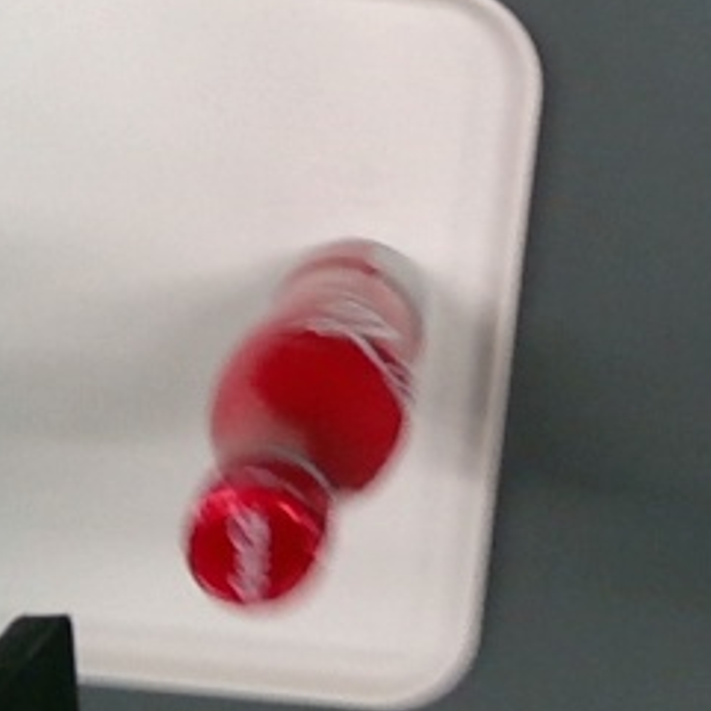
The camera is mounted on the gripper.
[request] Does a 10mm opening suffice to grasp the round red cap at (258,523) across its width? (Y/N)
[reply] N.
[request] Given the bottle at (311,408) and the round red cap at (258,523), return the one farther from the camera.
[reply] The bottle is deeper.
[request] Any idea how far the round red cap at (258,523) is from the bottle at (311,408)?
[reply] Just about 44mm.
